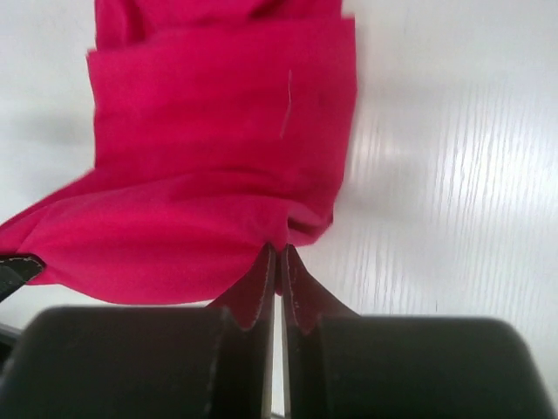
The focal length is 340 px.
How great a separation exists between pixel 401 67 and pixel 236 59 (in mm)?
103

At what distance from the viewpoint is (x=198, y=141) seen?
24.1 cm

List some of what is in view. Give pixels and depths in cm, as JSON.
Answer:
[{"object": "pink cloth", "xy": [218, 174], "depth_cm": 22.2}]

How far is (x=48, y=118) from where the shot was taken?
1.006 feet

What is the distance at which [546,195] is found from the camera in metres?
0.19

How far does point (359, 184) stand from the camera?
22.1cm

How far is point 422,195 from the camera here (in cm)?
21.0

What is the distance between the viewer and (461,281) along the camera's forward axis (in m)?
0.21

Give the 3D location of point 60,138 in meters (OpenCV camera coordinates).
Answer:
(-0.199, -0.069, 0.306)

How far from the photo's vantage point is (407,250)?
0.22m

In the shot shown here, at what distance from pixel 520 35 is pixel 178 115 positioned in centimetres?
21.1

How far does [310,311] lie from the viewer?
7.7 centimetres

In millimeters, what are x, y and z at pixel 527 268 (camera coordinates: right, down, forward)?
(145, 32, 198)

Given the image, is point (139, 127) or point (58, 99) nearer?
point (139, 127)

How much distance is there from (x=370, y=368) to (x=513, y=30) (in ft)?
0.72

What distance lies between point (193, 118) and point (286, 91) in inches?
2.72

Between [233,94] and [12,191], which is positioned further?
[12,191]

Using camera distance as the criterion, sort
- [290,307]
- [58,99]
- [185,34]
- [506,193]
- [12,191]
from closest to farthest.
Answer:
[290,307] → [506,193] → [185,34] → [58,99] → [12,191]
